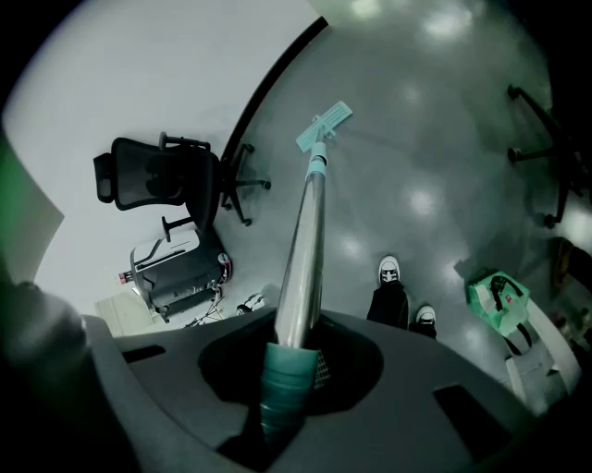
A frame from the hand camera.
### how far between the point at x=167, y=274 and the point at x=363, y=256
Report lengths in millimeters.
~1709 mm

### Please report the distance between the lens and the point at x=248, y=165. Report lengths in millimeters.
~1073 mm

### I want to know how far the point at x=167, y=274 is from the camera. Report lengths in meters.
~1.080 m

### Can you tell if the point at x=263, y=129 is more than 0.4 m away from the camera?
yes

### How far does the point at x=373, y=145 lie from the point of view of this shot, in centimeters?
~55.4 cm

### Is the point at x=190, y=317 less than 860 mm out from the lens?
no

